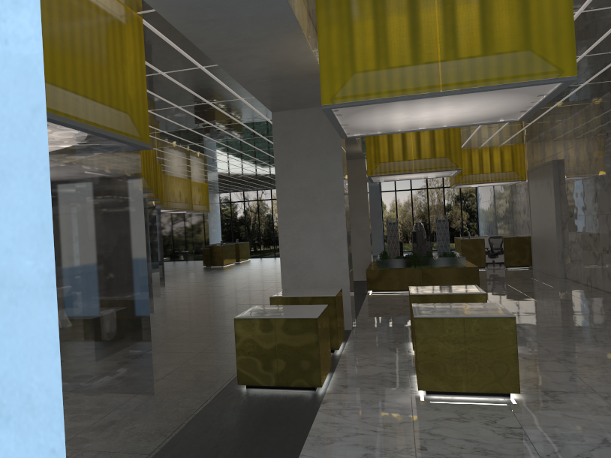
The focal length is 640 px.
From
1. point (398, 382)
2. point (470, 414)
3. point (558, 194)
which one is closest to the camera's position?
point (470, 414)

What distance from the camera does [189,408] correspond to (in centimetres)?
902

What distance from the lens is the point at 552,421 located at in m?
8.55

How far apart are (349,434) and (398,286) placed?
16.1 meters

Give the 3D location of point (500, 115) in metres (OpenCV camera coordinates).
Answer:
(3.08, -1.85, 11.40)

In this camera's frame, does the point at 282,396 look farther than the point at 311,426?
Yes

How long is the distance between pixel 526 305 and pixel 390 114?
36.4 ft

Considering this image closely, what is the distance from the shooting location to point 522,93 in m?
9.54

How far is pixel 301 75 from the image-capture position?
1239cm

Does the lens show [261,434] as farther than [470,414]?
No

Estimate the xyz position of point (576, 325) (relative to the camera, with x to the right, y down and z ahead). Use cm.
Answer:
(581, 214, 1585)

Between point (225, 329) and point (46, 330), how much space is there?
15.8 m

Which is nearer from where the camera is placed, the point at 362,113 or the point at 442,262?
the point at 362,113

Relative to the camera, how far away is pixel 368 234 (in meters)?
29.5

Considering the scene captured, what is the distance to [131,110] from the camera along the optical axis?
915 cm

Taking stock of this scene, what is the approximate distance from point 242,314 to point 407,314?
878cm

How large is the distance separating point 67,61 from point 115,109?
4.54 feet

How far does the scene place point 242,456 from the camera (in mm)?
7127

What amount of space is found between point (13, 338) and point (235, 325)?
9.28 m

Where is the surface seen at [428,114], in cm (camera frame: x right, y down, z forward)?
(186, -178, 1066)

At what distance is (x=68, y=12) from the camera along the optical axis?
7.33 metres

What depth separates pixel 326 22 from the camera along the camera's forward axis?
9.15 metres

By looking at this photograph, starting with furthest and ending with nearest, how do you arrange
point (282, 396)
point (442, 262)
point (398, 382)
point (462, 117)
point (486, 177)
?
point (486, 177), point (442, 262), point (462, 117), point (398, 382), point (282, 396)
